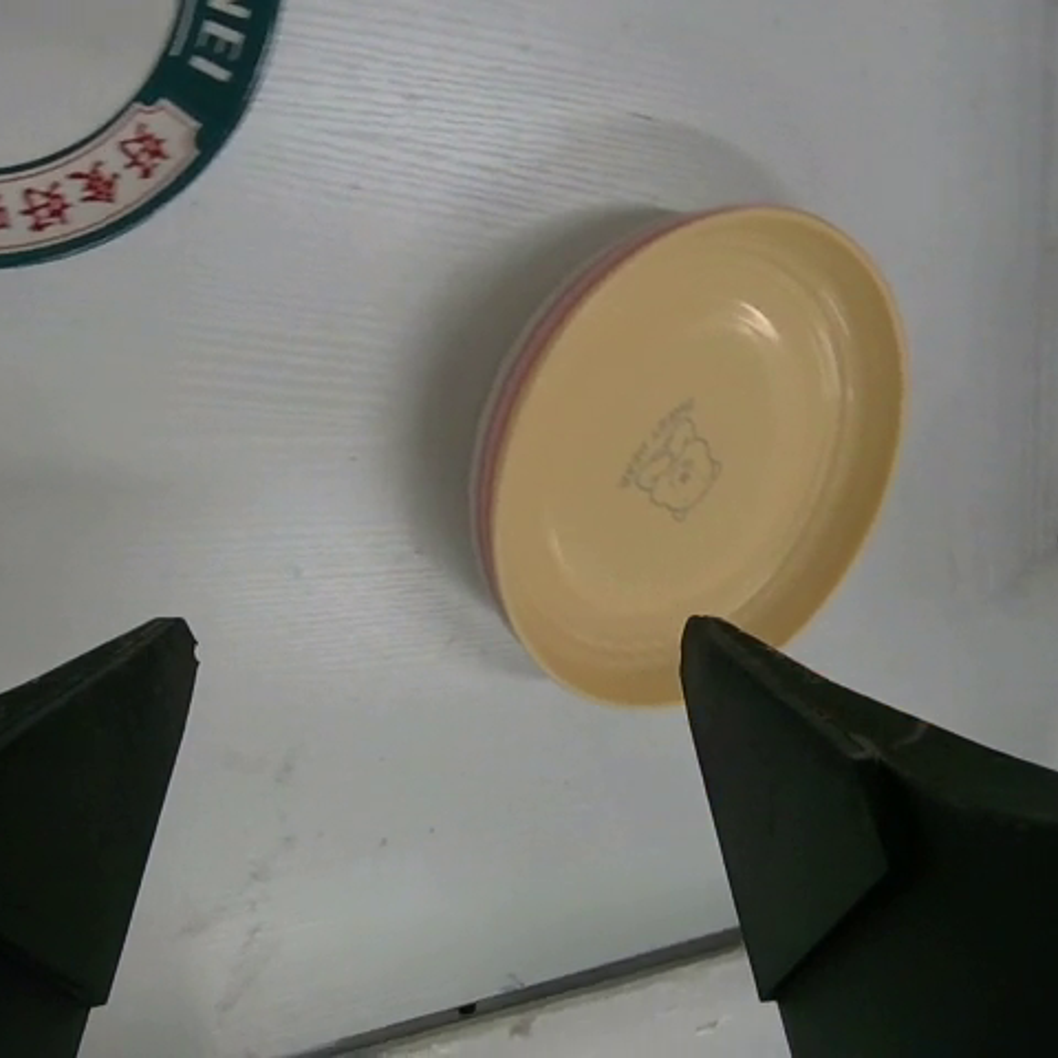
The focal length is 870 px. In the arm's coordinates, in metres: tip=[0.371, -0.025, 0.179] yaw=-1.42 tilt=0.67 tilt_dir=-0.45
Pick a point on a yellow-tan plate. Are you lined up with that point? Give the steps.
Yellow-tan plate: pixel (695, 463)
Going straight down, the gripper lands at: (249, 436)
Offset right in the image: about 0.174 m
Offset up in the image: about -0.026 m
Image right, in the arm's axes = (cos(yaw), sin(yaw)) = (cos(-1.42), sin(-1.42)) = (0.150, -0.989)
Image up, in the arm's axes = (-sin(yaw), cos(yaw)) = (0.989, 0.150)
Move = offset right * image right + offset up * image up = 0.174 * (0.150, -0.989) + (-0.026) * (0.989, 0.150) = (0.000, -0.176) m
New position = tip + move = (0.371, -0.025) + (0.000, -0.176) = (0.371, -0.201) m
Distance to move = sqrt(0.000^2 + (-0.176)^2) = 0.176 m
Lined up (within 0.02 m)? 0.176 >= 0.02, so no
